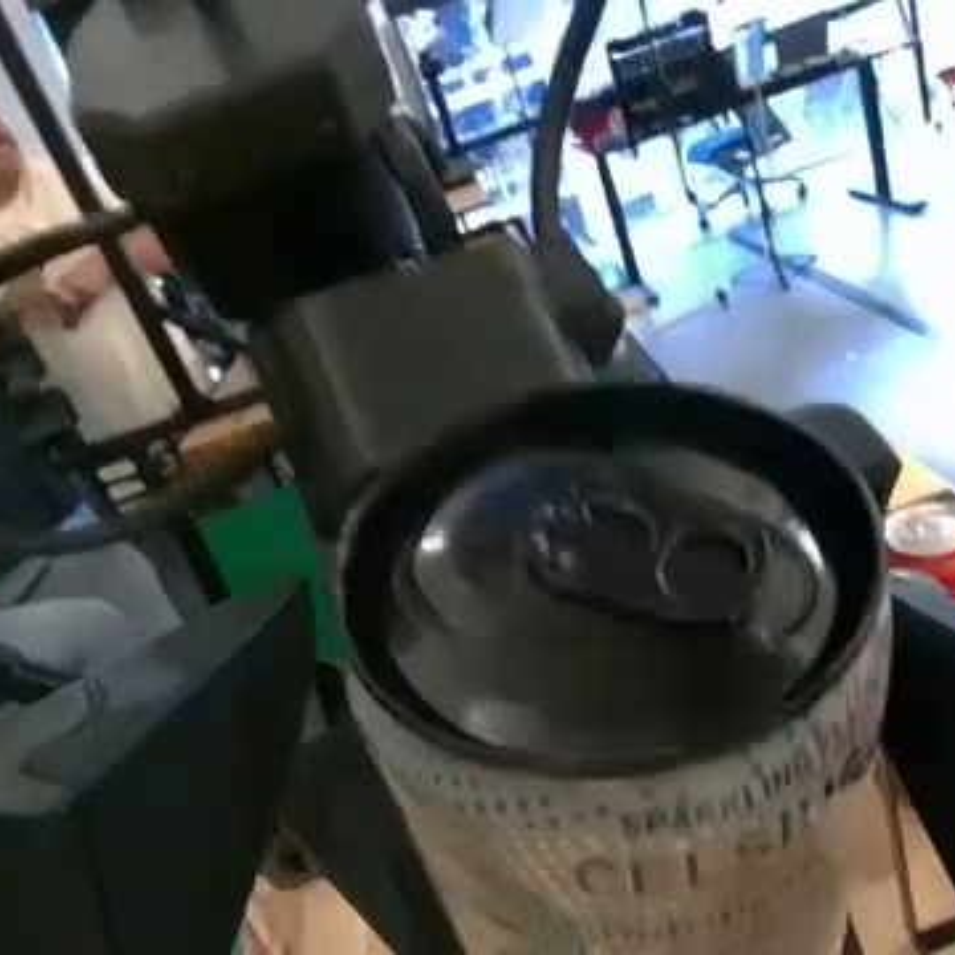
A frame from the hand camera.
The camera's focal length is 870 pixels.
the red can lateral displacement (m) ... 0.227 to the right
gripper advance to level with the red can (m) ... 0.349
